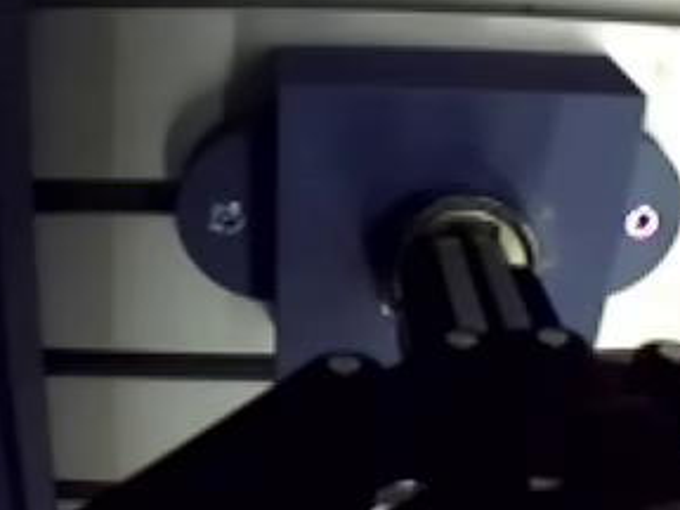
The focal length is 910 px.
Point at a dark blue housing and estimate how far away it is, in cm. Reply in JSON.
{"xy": [348, 138], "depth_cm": 17.7}
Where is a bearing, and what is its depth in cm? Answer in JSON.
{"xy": [471, 216], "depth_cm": 17.9}
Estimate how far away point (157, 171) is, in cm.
20.6
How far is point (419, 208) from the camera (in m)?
0.18
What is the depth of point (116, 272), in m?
0.22
